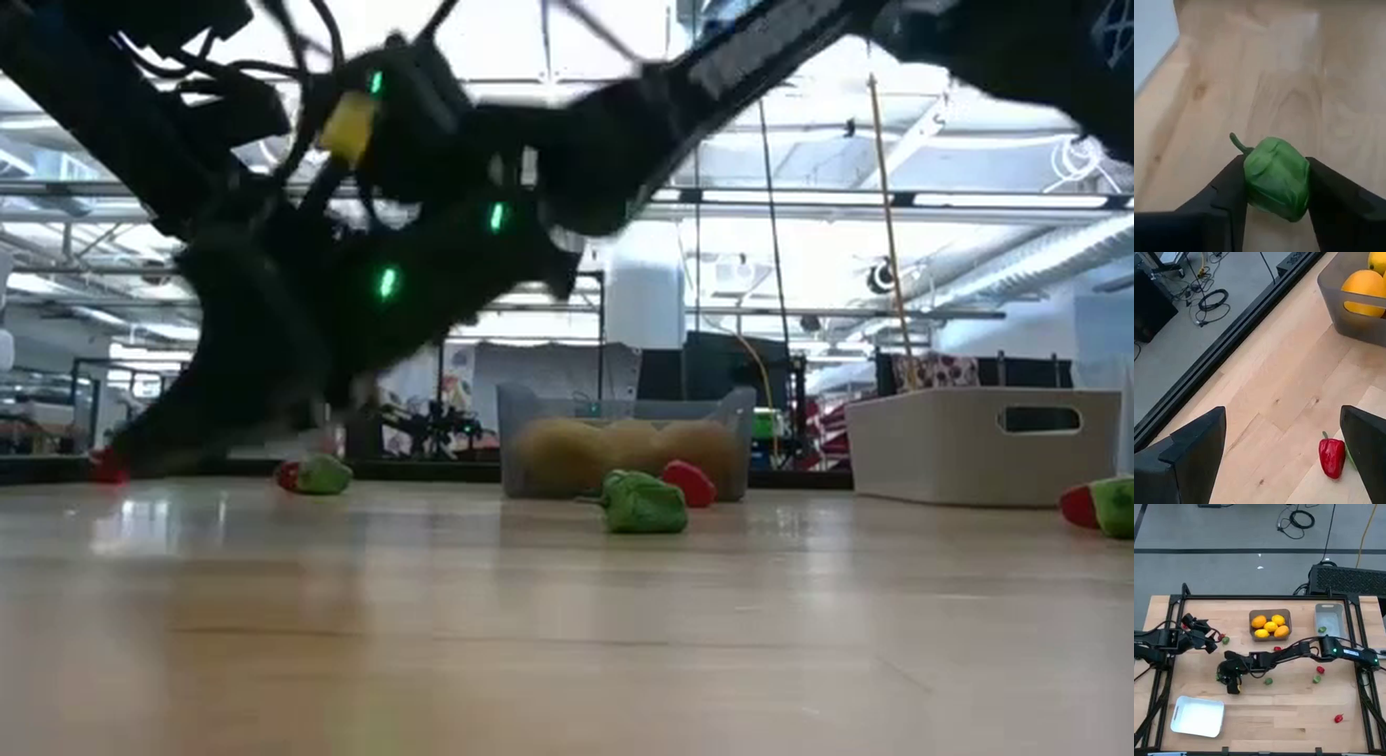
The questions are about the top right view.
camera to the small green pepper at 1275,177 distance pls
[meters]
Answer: It's 0.087 meters away.
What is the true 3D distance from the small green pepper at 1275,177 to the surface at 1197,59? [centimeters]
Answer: Straight line: 14.0 centimeters.
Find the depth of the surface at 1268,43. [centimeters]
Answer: I'd say 20.0 centimeters.
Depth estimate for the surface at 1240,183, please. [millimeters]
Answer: Roughly 78 millimeters from the viewpoint.
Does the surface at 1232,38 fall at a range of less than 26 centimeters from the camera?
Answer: yes
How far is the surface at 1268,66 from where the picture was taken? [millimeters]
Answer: Approximately 180 millimeters.
